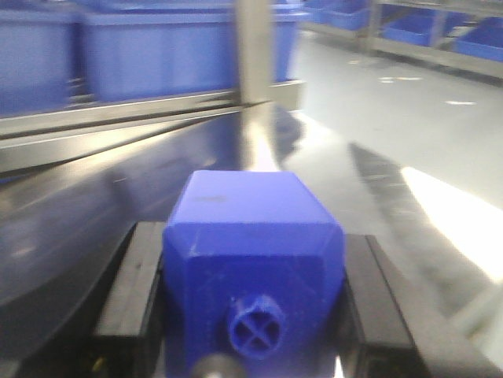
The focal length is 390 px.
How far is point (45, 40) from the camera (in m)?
0.668
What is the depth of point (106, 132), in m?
0.674
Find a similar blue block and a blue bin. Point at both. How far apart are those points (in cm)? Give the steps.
Similar blue block: at (254, 251), depth ≈ 8.2 cm
Blue bin: at (35, 41), depth ≈ 65.9 cm
Gap across the image ≈ 42.2 cm
Depth gap = 65.9 - 8.2 = 57.7 cm
Total distance = √(gap across the image² + depth gap²) = √(42.2² + 57.7²) = 71.5 cm
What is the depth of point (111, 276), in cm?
9.0
